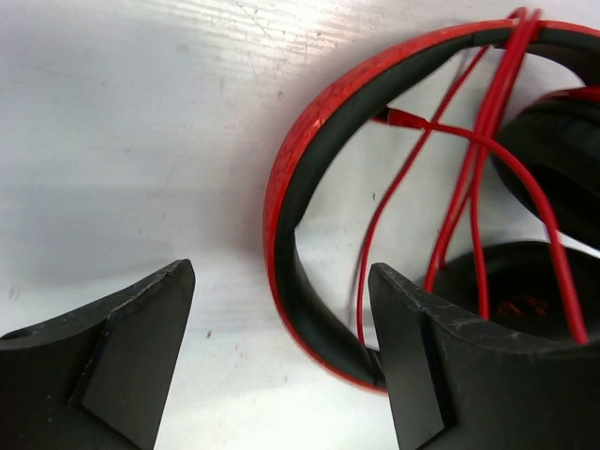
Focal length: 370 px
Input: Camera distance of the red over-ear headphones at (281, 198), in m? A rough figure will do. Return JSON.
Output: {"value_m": 0.13}
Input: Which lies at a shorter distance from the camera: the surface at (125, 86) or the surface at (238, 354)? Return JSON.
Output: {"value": "surface at (125, 86)"}
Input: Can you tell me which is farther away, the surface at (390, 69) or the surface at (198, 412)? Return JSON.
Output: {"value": "surface at (198, 412)"}
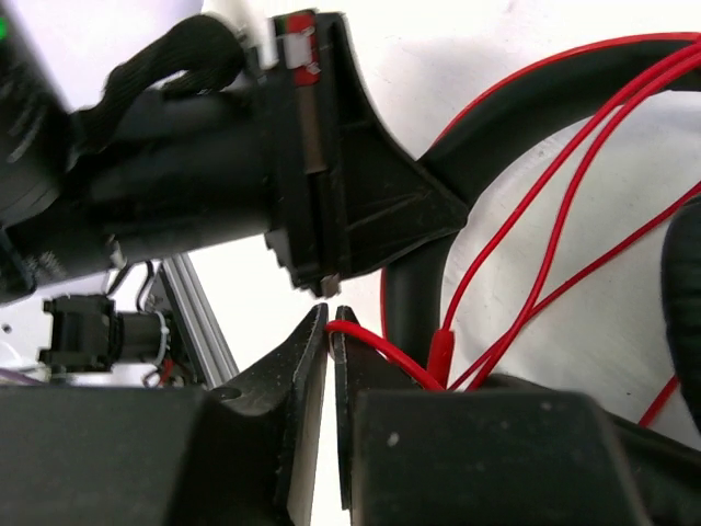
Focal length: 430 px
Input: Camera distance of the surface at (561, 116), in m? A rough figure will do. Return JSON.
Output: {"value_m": 0.16}
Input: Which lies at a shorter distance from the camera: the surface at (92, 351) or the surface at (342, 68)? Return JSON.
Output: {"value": "surface at (342, 68)"}
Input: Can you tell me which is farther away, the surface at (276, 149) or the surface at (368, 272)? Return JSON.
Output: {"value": "surface at (368, 272)"}
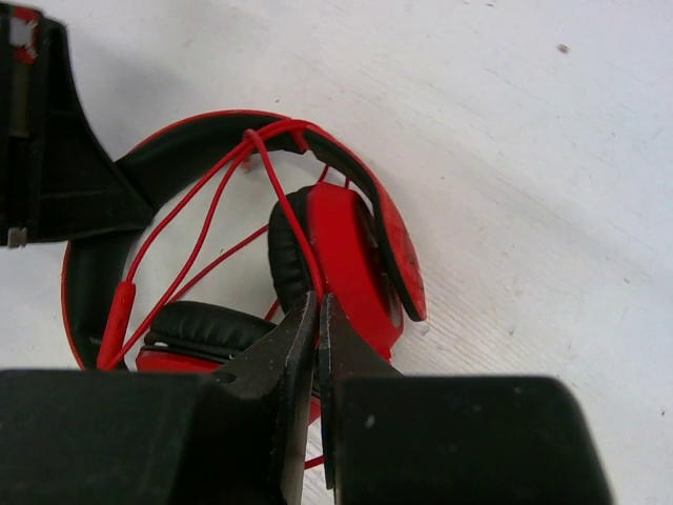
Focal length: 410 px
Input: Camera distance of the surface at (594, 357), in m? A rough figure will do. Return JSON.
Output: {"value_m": 0.21}
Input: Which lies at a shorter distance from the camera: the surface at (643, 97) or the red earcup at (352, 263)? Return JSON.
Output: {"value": "red earcup at (352, 263)"}
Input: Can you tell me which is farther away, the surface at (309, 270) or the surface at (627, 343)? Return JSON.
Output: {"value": "surface at (627, 343)"}
